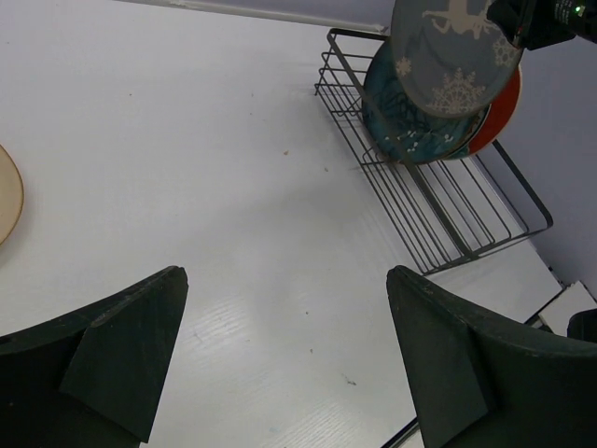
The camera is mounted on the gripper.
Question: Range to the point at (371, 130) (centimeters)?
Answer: about 63 centimeters

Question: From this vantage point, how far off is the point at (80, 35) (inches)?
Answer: about 19 inches

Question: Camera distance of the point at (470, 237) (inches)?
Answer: about 25 inches

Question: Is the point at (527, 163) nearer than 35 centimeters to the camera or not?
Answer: no

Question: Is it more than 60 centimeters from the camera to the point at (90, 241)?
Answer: no

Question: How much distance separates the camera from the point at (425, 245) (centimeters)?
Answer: about 58 centimeters

